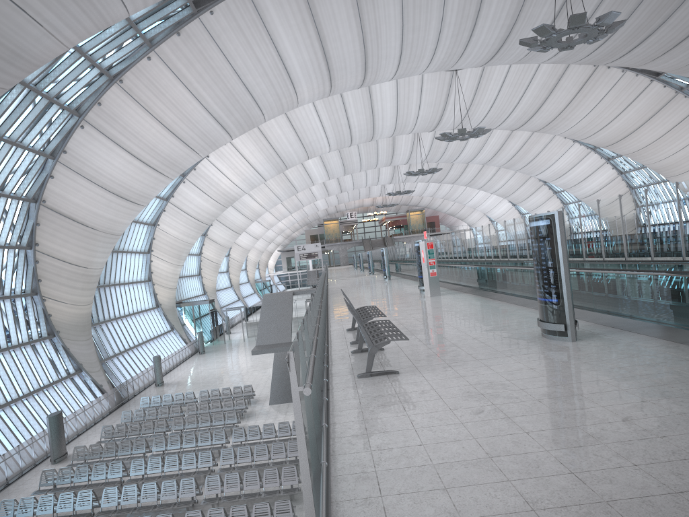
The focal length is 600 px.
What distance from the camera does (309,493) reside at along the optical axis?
3.21m

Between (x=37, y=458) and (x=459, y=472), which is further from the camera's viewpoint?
(x=37, y=458)

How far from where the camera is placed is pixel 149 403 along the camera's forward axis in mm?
28849

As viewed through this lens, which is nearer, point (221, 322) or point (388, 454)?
point (388, 454)

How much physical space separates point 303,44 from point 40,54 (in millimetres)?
14020

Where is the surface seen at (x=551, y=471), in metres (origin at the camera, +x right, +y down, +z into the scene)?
(1.36, 1.40, 3.92)

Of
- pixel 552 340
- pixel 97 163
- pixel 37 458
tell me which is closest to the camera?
pixel 552 340

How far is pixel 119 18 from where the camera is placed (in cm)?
1773

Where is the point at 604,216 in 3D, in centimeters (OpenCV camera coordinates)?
(554, -90, 1271)

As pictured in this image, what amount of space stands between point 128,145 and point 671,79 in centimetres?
3831

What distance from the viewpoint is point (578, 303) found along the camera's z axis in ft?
35.6

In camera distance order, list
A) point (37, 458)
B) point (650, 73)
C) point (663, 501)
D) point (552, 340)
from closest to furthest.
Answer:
point (663, 501), point (552, 340), point (37, 458), point (650, 73)

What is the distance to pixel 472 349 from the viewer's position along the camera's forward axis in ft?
29.0

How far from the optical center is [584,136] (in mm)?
52224

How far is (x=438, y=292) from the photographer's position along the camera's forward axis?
19.3 meters

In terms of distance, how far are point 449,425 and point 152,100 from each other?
25.5 metres

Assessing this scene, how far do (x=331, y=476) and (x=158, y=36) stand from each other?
2445cm

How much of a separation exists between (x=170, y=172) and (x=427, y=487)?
30613 mm

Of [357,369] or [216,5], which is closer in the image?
[357,369]

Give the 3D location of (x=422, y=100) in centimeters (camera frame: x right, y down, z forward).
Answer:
(606, -1220, 4616)

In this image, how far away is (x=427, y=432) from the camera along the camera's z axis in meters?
5.05

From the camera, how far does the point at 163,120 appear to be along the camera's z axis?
28345 millimetres

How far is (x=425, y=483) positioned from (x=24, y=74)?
17.7 meters
